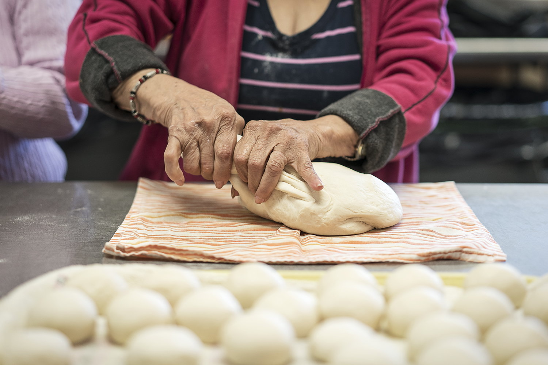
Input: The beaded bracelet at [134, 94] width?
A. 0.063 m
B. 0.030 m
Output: A
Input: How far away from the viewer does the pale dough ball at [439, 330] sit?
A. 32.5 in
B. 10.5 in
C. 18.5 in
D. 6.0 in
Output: C
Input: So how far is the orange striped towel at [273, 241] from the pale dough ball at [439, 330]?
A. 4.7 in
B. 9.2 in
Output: B
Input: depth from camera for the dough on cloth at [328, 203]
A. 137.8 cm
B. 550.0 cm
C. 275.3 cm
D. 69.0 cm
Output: D
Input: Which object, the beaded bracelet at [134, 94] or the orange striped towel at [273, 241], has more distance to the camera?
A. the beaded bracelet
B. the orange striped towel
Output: A
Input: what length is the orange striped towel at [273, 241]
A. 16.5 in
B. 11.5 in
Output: A
